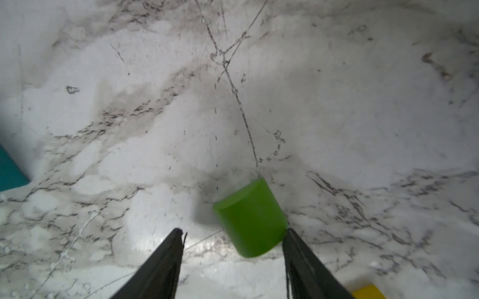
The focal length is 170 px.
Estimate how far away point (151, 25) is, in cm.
10.1
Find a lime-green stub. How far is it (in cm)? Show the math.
Position in the image: (250, 214)
Opposite edges: (228, 234), (279, 205)
Apparent span = √((279 - 228)² + (234 - 205)²) = 59 px
True span ≈ 3.2 cm
Distance = focal length · true span / apparent span = 170 · 3.2 / 59 = 9.2 cm
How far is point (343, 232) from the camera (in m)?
0.100
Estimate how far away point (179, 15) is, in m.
0.099
